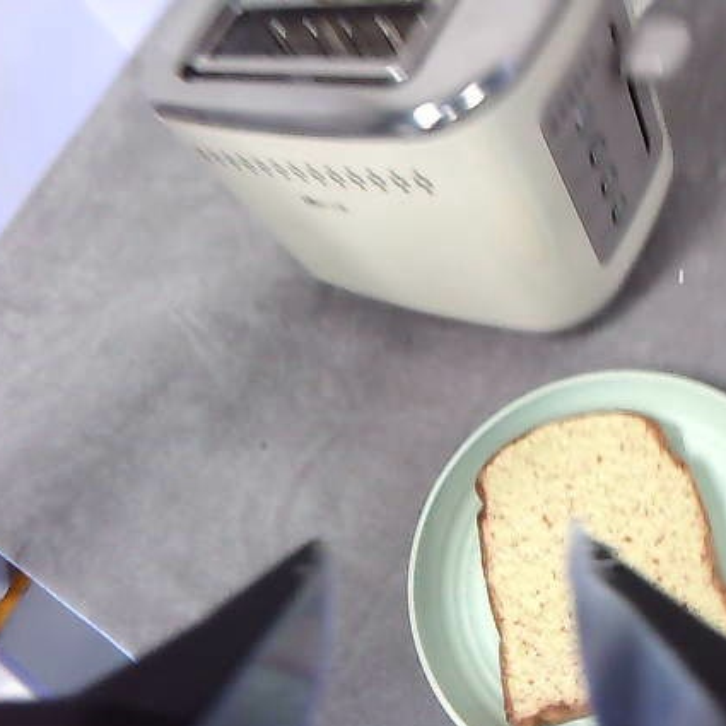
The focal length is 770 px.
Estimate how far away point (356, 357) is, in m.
0.523
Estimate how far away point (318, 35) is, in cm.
41.3
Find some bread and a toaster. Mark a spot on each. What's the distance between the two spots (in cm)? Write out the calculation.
Bread: pixel (602, 470), depth: about 39.1 cm
Toaster: pixel (458, 158), depth: about 33.0 cm
Gap in the image plane: about 15.7 cm
Depth gap = 39.1 - 33.0 = 6.1 cm
Distance = sqrt(gap in the image plane^2 + depth gap^2) = sqrt(15.7^2 + 6.1^2) = 16.8 cm
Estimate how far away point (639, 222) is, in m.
0.435
